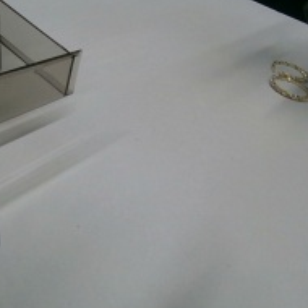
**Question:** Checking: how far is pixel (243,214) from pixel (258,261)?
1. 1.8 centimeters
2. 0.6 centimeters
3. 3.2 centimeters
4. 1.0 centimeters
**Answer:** 3

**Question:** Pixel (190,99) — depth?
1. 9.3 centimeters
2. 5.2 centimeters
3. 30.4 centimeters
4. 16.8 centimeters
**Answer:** 3

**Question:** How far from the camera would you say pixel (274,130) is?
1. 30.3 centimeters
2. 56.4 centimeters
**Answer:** 1

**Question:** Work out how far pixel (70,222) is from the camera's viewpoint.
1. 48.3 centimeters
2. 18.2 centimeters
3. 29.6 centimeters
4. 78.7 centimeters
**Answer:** 2

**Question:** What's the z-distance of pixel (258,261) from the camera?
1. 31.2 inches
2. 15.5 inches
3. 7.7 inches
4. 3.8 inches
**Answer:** 3

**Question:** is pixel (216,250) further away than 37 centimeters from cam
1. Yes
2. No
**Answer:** 2

